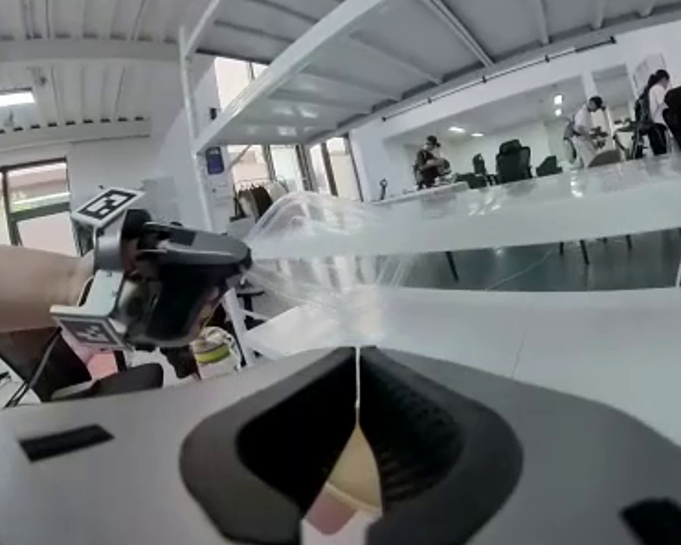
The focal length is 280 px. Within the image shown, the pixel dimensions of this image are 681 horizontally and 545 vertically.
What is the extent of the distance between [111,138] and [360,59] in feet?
13.812

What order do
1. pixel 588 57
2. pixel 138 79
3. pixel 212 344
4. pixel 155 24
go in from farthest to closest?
1. pixel 588 57
2. pixel 138 79
3. pixel 155 24
4. pixel 212 344

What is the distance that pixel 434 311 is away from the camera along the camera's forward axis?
97.7cm

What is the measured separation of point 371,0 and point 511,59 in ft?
1.997

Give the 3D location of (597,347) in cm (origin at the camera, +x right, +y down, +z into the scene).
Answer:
(59.2, 20.7, 51.3)

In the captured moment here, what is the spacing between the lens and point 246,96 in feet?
2.063

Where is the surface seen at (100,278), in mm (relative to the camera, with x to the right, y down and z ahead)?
(-211, 14, 207)

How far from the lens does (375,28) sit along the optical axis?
17.22 inches

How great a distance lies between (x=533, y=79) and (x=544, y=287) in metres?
4.968

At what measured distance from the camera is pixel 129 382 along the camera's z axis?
125.3 centimetres

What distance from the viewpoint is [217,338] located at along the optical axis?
445 millimetres

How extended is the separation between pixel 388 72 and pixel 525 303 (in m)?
0.866

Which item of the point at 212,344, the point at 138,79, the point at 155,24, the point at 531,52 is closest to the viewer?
the point at 212,344

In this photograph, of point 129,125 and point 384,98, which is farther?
point 129,125

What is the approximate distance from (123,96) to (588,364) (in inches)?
171.29

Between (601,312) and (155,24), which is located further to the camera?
(155,24)

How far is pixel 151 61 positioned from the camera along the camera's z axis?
1773 millimetres

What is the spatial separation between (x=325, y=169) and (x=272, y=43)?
448.8cm

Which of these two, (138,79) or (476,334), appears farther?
(138,79)

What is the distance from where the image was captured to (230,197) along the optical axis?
4.292m

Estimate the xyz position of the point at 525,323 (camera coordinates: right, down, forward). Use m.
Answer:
(0.526, 0.167, 0.717)

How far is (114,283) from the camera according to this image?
20.8 cm

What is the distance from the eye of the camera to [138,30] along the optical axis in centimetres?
150.8
